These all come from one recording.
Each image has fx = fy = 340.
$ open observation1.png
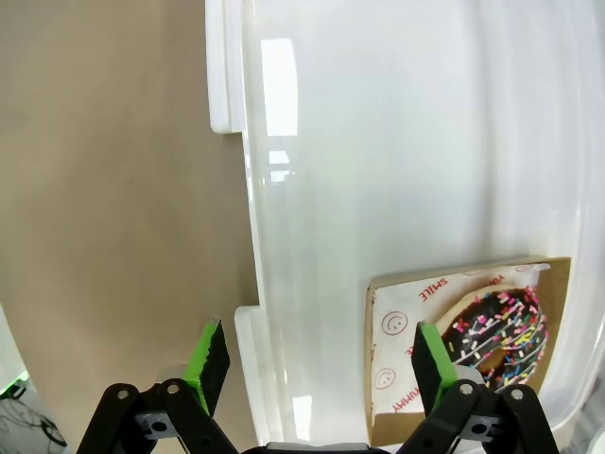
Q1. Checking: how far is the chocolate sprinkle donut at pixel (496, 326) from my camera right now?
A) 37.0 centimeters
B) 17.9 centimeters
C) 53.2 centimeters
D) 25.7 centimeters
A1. B

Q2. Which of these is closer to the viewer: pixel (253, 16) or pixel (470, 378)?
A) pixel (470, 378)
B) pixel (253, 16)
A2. A

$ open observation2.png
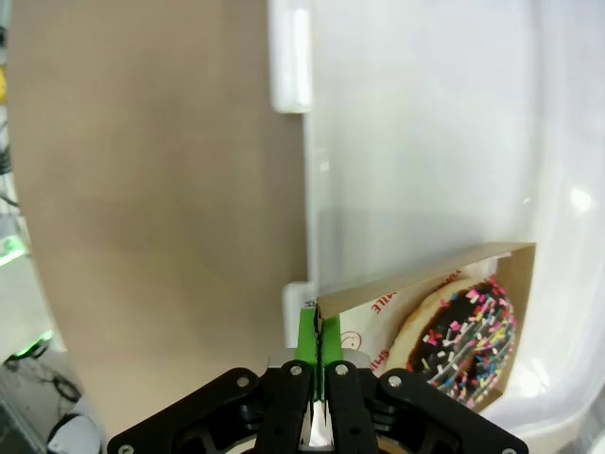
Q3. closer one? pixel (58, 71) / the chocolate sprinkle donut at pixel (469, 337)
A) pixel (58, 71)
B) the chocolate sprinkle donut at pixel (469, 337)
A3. B

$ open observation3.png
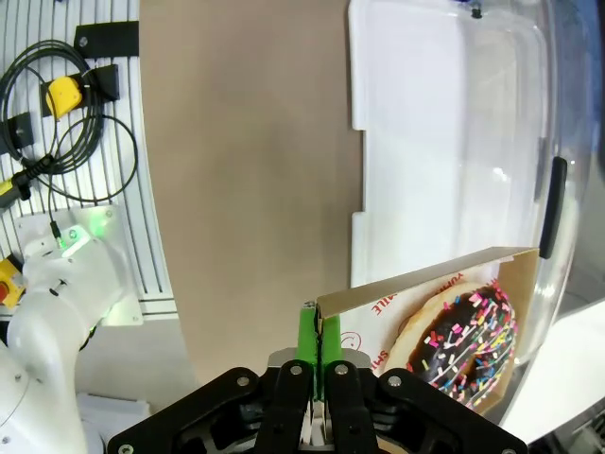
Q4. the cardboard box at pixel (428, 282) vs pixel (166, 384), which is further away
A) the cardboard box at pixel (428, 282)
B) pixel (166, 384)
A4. B

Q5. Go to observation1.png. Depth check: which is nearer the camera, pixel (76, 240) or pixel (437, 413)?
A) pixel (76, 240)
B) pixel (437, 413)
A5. B

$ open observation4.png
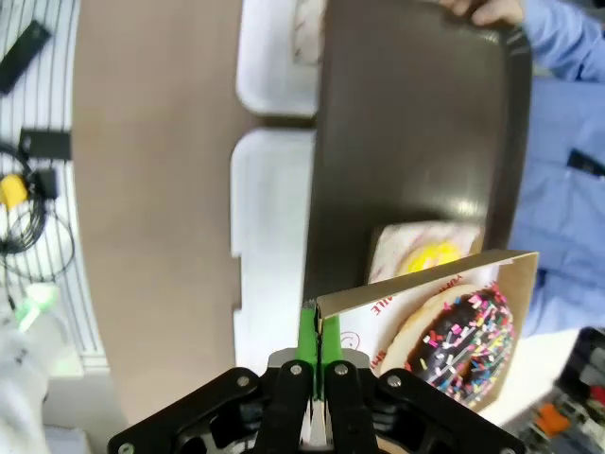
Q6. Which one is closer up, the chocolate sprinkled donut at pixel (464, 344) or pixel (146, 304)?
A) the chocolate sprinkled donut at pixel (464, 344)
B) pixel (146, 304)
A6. A

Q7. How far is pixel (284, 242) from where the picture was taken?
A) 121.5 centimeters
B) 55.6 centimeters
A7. B

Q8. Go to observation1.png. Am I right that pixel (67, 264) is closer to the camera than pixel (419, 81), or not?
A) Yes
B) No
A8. B

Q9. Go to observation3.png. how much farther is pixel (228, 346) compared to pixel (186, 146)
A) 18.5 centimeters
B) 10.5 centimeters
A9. B

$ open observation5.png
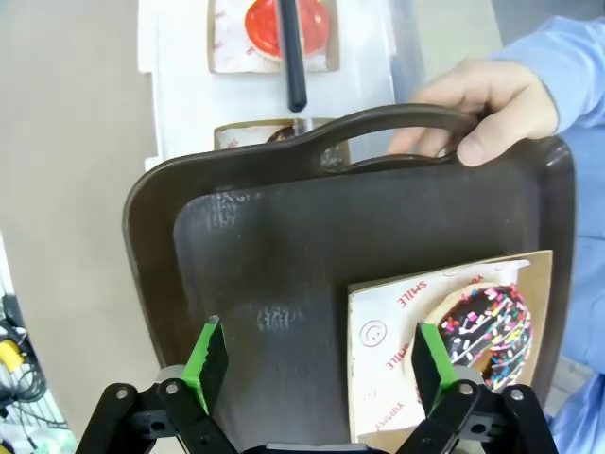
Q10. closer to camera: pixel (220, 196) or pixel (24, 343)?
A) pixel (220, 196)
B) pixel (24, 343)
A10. A

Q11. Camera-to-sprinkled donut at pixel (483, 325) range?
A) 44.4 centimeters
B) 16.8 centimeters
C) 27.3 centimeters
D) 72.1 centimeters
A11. B

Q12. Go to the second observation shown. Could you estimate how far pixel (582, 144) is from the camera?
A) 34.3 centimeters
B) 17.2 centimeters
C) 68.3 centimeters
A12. B

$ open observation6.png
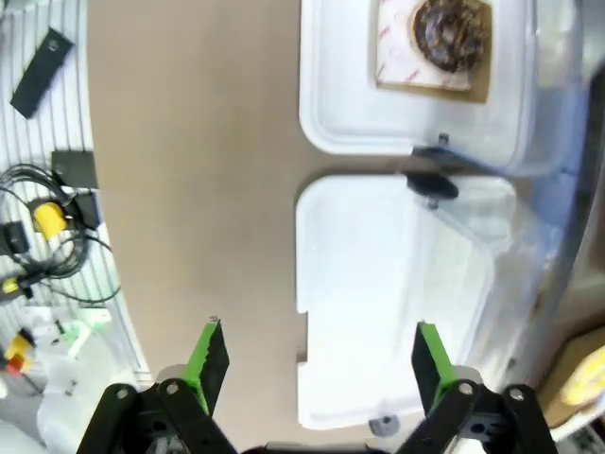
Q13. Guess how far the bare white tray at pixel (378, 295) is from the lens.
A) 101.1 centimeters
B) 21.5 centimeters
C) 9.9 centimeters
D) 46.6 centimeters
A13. D

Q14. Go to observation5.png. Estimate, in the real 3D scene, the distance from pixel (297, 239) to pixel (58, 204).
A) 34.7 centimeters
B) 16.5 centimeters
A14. A

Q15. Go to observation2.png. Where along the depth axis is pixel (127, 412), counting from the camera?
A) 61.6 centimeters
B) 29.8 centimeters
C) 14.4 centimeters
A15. B

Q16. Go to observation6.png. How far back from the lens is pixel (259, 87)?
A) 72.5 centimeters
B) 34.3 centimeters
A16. B

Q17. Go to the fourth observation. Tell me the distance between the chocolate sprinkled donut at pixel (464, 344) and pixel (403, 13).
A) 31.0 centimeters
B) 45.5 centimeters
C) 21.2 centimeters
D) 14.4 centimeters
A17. A

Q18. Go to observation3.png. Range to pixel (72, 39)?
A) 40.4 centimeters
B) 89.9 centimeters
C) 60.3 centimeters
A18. A

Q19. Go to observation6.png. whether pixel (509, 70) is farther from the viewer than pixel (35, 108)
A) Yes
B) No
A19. B

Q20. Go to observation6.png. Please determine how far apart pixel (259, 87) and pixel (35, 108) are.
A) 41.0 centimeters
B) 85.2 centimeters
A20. A

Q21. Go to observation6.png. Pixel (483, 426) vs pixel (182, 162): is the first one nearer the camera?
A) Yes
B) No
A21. A

